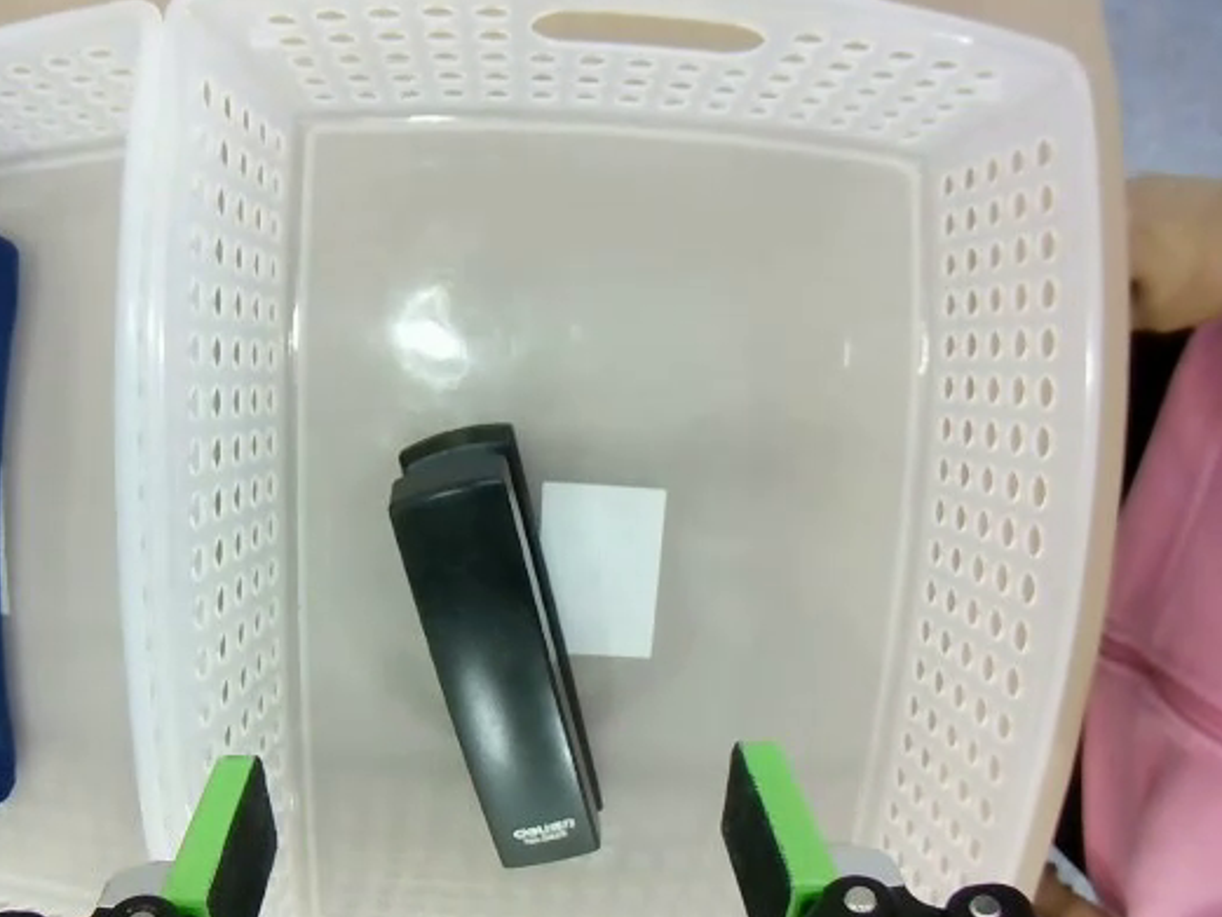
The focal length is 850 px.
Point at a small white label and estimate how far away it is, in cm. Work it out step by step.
Location: (601, 568)
Edges: (595, 656), (604, 483)
Apparent size = √((604 - 595)² + (656 - 483)²) = 173 px
True size ≈ 5.1 cm
Depth = focal length × true size / apparent size = 850 × 5.1 / 173 = 25.1 cm
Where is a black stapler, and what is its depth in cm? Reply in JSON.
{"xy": [498, 643], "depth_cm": 19.8}
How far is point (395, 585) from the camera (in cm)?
24.7
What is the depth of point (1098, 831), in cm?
31.4
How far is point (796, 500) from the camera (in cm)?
23.6
